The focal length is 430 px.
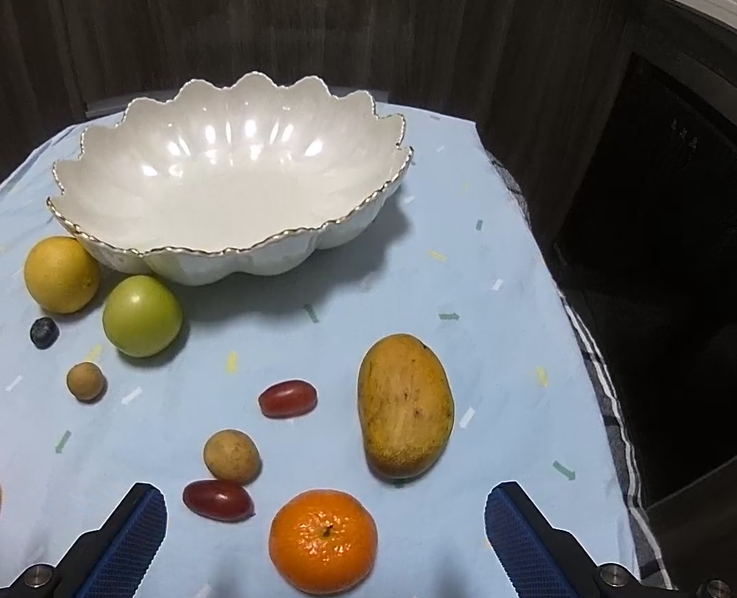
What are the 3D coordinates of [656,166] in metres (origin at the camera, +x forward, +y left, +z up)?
(0.534, -0.453, 0.226)

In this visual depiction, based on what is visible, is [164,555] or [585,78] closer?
[164,555]

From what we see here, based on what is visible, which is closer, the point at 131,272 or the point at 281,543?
the point at 281,543

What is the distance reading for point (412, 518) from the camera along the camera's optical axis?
0.19 metres

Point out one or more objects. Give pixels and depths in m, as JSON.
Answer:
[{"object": "white scalloped bowl", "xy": [209, 257], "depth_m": 0.216}, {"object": "mango", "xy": [404, 415], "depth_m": 0.196}]

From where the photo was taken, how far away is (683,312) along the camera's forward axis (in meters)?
0.50

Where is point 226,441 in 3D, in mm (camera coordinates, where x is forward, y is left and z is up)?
(184, 66, -66)

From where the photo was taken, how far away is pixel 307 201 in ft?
1.14

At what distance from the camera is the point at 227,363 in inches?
9.31

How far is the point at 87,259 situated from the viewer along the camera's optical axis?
236 mm

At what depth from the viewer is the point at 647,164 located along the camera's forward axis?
0.56 metres

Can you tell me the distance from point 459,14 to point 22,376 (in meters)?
0.74

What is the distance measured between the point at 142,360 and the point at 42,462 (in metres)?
0.09

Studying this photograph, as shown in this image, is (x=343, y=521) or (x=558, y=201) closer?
(x=343, y=521)

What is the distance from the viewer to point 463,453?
21.4 centimetres

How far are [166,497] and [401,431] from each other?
123mm

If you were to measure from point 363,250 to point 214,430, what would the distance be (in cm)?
17.0

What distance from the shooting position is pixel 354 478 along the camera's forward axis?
19.9 cm
